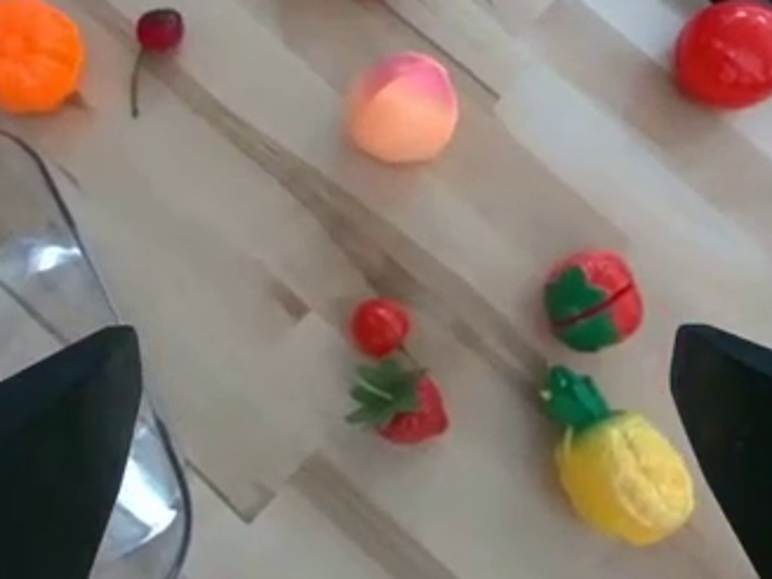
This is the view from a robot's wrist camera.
**Let me know whether the yellow toy pineapple exceeds 0.021 metres in width. Answer yes or no.**
Yes

**What's the straight distance from the yellow toy pineapple at [624, 476] over to the round red toy fruit at [733, 52] (m)? Tell me briefly.**
About 0.209 metres apart.

